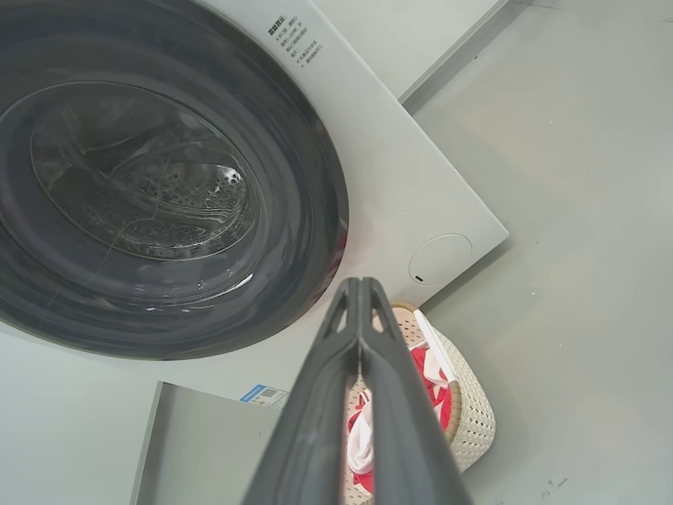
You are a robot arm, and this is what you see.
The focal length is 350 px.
> is pixel (36, 392) behind pixel (199, 364) depth-wise
yes
> What's the as-the-crow-flies distance from pixel (226, 286) to pixel (62, 253)? Reply in plain English.
Close to 211mm.
> Estimate the camera's range to pixel (253, 288). Reply in plain English.
Pixel (253, 288) sits about 527mm away.
> how about pixel (62, 253), is it farther than 700mm from the camera
no
> In this photo, does pixel (295, 273) lie less than 280mm from the point the shot was taken from?
no
